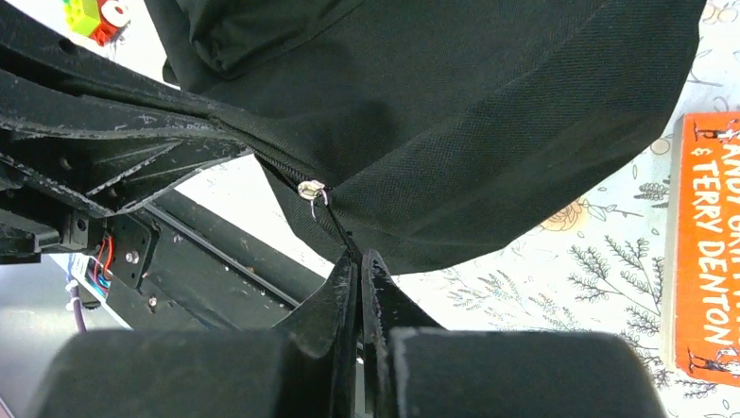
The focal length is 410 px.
[INFO] point (143,97) camera distance (cm): 17.0
[INFO] small metal zip slider (x, y): (313,191)
[INFO] closer one (point (625,224), point (164,162)): point (164,162)
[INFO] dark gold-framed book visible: False.
